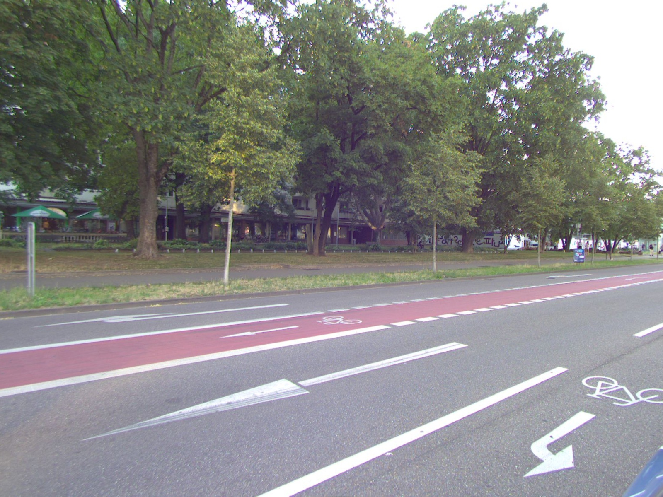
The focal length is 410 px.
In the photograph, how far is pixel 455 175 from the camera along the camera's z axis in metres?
17.6

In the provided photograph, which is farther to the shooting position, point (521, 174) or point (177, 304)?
point (521, 174)

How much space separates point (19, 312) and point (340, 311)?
6.37 meters

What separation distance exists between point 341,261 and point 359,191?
5791 millimetres

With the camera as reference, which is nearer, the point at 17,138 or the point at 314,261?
the point at 17,138

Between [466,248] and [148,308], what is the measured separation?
92.4 feet

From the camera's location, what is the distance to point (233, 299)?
10.9 m

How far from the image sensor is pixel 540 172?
24903 mm

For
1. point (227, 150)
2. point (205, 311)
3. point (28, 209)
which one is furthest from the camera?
point (28, 209)

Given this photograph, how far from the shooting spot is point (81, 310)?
8.93m

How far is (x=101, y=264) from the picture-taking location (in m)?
15.5

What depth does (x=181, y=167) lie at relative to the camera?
41.4 ft

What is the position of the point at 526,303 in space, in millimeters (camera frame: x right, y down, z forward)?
(4967, 1351, 10362)

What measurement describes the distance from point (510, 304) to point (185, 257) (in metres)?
14.0

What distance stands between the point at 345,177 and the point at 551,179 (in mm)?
15379

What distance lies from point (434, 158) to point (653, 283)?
32.8ft

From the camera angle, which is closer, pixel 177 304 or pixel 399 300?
pixel 177 304

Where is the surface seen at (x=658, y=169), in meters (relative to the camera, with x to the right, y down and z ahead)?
(42.25, -9.82, 51.79)

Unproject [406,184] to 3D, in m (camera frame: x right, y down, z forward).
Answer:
(3.35, -2.76, 18.20)

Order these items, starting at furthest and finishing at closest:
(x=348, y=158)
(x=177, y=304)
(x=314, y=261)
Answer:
1. (x=314, y=261)
2. (x=348, y=158)
3. (x=177, y=304)

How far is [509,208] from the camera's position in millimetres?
30355

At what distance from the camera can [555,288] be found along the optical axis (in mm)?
13940

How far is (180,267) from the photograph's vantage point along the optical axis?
15.9 m
